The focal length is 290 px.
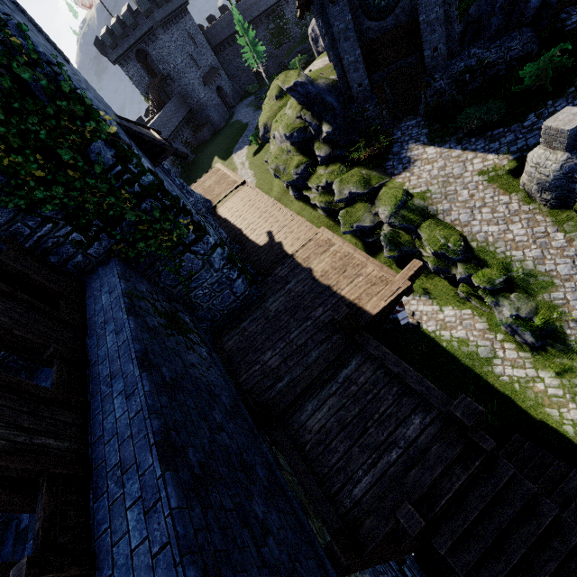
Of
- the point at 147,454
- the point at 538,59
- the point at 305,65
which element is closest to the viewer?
the point at 147,454

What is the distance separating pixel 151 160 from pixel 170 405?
726cm

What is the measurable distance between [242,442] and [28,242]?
6.25 meters

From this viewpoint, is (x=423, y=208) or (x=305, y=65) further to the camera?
(x=305, y=65)

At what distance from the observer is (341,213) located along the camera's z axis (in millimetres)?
16797

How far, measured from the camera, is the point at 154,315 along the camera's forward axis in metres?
6.07

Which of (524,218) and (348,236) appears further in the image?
(348,236)

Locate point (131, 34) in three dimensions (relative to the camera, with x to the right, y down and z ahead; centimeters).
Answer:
(-2169, -3500, 3978)

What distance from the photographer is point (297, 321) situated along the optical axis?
27.4 feet

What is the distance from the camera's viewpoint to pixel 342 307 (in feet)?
21.9

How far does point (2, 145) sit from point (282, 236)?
7.88 m

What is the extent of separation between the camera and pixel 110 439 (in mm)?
3480

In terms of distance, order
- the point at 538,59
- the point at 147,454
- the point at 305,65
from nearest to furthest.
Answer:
the point at 147,454 < the point at 538,59 < the point at 305,65

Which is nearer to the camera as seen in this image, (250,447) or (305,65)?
(250,447)

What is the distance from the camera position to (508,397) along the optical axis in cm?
996

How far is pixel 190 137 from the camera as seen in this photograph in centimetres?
4675

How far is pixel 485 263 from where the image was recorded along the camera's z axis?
11.8 m

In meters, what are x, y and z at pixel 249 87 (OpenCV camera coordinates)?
(-6.80, -34.79, 50.03)

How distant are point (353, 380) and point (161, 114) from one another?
4863cm

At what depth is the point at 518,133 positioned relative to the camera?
41.7ft

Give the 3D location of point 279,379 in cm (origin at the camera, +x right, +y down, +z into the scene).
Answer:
(-22, 236, 752)

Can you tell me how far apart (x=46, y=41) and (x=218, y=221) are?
324 inches

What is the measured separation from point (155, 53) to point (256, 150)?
2508 centimetres
